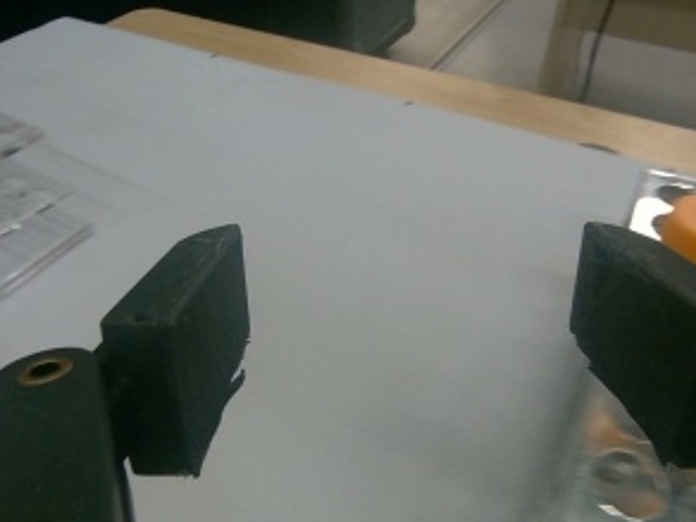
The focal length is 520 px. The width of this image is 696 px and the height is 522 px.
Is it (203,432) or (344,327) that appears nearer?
(203,432)

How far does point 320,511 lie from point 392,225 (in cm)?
17.2

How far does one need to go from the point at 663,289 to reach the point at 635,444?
11.3cm

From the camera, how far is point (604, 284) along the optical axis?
8.9 centimetres

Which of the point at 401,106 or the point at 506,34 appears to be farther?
the point at 506,34

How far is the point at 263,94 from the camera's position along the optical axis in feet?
1.44

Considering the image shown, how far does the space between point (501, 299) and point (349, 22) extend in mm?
1501

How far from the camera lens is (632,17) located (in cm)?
124.9

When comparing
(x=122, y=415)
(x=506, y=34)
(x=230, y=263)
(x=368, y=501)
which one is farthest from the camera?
(x=506, y=34)

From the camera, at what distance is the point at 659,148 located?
1.319 ft

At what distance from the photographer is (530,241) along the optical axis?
0.30 m

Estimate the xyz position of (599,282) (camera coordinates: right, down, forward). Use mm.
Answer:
(45, 4, 91)

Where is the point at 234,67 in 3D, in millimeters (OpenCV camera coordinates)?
(-102, -174, 474)

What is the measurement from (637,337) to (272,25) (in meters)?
1.63

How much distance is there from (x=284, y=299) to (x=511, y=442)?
13.4cm

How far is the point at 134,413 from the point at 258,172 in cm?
30.3

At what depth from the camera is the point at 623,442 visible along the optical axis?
0.540ft

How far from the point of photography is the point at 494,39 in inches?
83.62

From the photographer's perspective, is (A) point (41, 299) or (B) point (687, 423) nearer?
(B) point (687, 423)

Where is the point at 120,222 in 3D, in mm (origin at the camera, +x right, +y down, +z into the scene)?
(-141, -24, 330)

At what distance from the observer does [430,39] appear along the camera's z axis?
2.13 m

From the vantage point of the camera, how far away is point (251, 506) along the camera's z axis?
0.21 meters

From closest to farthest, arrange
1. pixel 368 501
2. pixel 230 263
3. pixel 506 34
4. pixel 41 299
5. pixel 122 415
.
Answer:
pixel 122 415, pixel 230 263, pixel 368 501, pixel 41 299, pixel 506 34
